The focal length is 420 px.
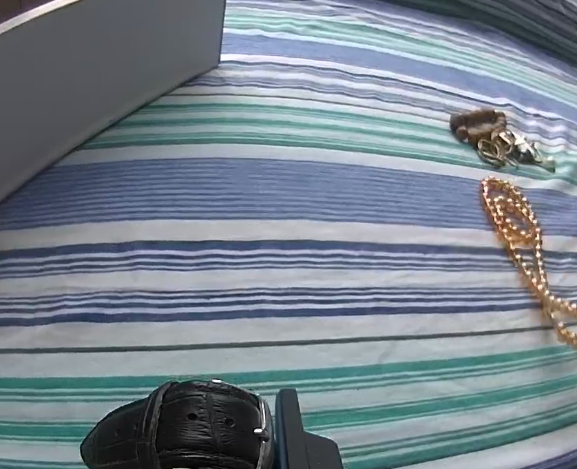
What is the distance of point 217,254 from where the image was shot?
21.0 cm

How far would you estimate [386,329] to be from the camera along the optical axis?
0.198 m

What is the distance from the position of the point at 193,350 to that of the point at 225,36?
0.317m

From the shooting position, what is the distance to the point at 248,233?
0.727 ft

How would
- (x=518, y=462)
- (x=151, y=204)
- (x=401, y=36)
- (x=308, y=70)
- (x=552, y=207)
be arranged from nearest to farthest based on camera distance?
(x=518, y=462) < (x=151, y=204) < (x=552, y=207) < (x=308, y=70) < (x=401, y=36)

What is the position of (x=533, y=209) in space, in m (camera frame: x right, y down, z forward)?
(0.190, -0.025, 0.292)

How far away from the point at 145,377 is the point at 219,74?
0.252m

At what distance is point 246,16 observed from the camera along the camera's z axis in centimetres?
42.7

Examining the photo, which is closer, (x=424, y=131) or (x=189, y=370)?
(x=189, y=370)

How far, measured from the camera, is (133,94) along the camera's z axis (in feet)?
0.873

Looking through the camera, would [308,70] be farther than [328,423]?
Yes

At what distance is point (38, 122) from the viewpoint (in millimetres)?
205

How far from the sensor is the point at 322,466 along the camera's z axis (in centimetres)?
8.1

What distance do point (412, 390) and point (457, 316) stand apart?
54 mm

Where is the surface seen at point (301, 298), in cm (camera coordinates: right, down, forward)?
(0.6, 3.0, 20.1)

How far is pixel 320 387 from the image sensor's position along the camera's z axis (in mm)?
173

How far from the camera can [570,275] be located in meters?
0.253

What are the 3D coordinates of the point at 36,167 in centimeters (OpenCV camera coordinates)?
(-14.9, -4.5, 22.0)

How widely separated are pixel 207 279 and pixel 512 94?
1.414 feet

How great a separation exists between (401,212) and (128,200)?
6.28 inches

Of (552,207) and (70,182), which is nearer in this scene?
(70,182)

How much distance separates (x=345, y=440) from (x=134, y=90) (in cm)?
24.7

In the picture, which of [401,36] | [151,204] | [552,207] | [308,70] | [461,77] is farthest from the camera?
[401,36]
